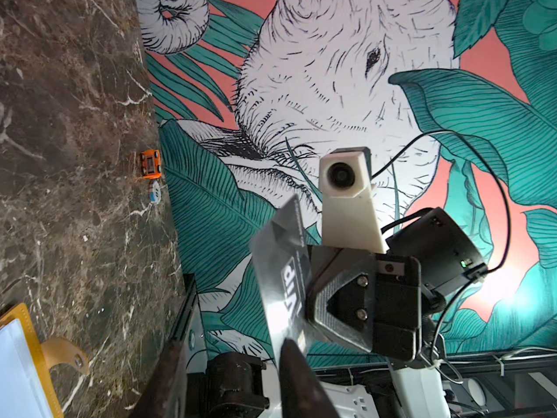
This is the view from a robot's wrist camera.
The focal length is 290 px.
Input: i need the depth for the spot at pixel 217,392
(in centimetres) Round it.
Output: Roughly 40 centimetres.
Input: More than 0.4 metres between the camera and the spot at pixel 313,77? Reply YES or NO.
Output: YES.
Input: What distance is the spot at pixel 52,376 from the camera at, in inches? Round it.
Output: Roughly 9 inches.
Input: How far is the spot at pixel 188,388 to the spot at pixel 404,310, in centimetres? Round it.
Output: Roughly 34 centimetres.
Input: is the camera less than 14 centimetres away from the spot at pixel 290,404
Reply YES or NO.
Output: YES.
